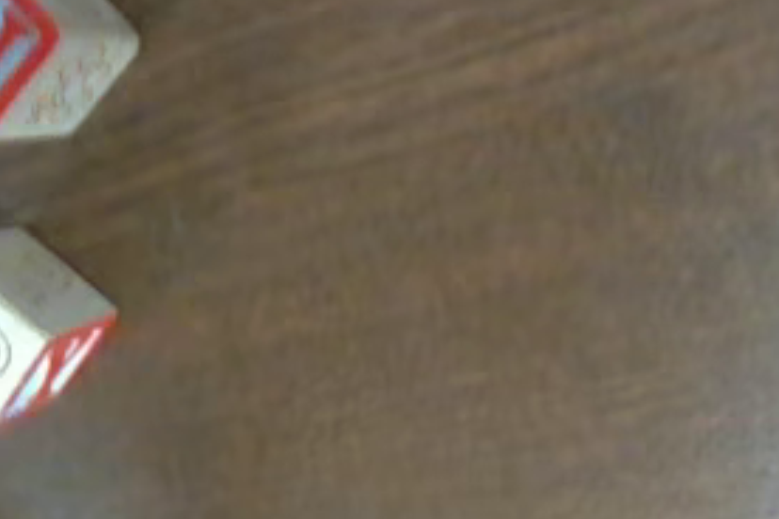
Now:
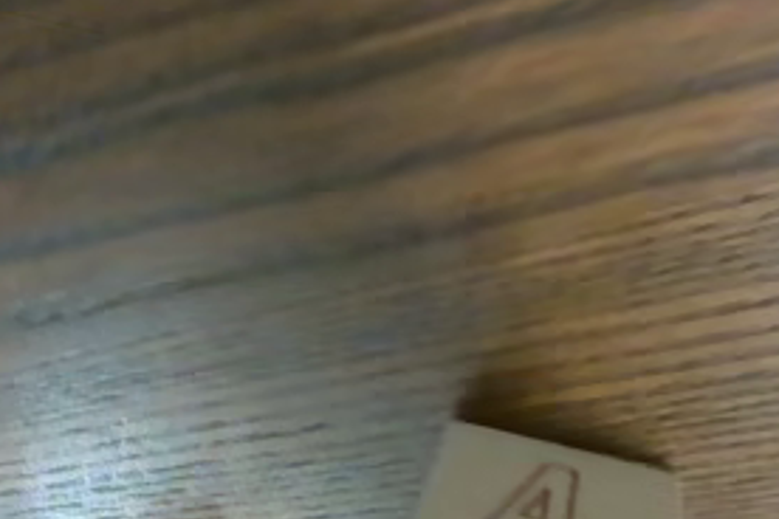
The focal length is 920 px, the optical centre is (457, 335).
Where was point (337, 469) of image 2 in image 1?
out of view
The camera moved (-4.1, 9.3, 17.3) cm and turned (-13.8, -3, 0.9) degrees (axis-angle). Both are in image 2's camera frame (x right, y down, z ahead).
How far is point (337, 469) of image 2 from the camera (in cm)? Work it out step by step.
In image 1: out of view, so can't triangulate
Depth by eye: about 12.9 cm
